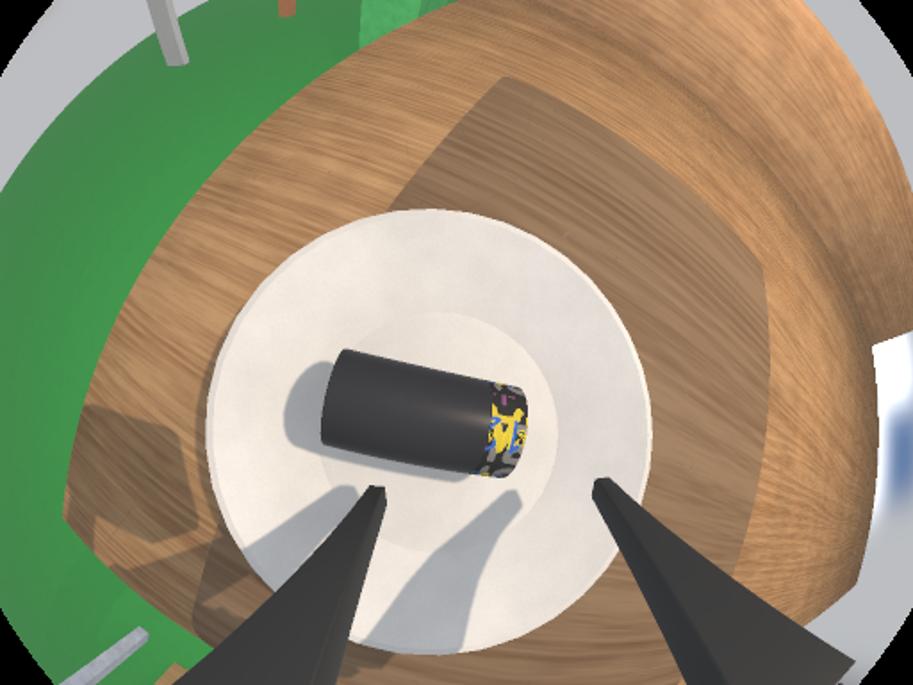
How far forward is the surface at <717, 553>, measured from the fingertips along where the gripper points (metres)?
roughly 0.024 m

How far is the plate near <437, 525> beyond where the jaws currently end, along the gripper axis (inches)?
roughly 0.4 in

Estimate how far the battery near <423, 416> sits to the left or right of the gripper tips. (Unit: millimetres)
21 mm to the left

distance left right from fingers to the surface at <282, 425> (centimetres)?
7.5 cm to the left

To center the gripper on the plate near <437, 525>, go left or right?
left

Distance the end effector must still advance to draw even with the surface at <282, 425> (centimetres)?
roughly 1.0 cm

